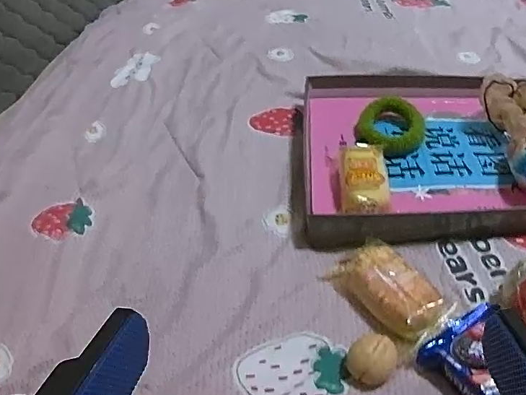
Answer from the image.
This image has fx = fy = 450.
<question>Which is smaller in real life, the walnut or the orange cracker pack seen at x=391, y=289?</question>
<answer>The walnut.</answer>
<question>how far and which way, in camera directions (left/right, up/down, forward/back), is the blue cookie packet seen at x=461, y=366 from the yellow snack pack seen at x=364, y=176? Round it.</question>
<answer>2 inches right / 5 inches down / 5 inches back.</answer>
<question>To get to the blue cookie packet, must the walnut move right or left in the picture?</question>
<answer>Right.</answer>
<question>Looking at the gripper camera image, is the yellow snack pack seen at x=364, y=176 wider than 3 inches?</question>
<answer>No.</answer>
